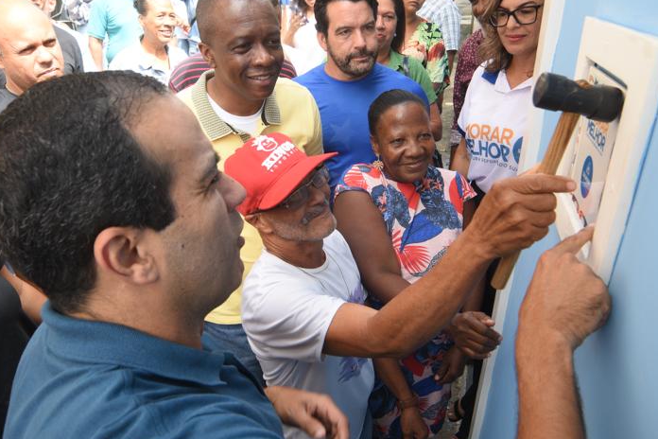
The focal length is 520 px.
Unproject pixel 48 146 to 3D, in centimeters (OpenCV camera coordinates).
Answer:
(-42, -11, 80)

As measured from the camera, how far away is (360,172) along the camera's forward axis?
205cm

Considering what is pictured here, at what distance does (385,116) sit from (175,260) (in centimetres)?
137

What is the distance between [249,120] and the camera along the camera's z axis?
2171mm

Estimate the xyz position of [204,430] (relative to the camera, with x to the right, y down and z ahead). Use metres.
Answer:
(-0.17, 0.30, 0.74)

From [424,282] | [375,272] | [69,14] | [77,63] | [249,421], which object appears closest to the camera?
[249,421]

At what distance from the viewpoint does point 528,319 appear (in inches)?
32.1

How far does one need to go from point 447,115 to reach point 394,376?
554 cm

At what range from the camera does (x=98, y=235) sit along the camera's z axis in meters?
0.83

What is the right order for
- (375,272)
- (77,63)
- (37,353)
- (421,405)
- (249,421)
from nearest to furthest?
(249,421) < (37,353) < (375,272) < (421,405) < (77,63)

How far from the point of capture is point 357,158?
8.23 feet

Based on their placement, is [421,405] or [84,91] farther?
[421,405]

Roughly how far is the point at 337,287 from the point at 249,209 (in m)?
0.38

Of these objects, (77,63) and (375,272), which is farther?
(77,63)

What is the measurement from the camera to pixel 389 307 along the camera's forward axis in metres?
1.22

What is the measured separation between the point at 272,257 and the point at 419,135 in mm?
830

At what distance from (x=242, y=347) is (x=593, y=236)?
4.66 ft

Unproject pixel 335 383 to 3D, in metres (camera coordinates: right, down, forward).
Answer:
(0.02, 0.52, 1.65)

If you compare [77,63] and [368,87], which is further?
[77,63]

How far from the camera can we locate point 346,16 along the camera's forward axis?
2622mm

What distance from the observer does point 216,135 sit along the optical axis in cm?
207

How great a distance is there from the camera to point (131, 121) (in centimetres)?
84

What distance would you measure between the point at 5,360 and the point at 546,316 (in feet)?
4.97
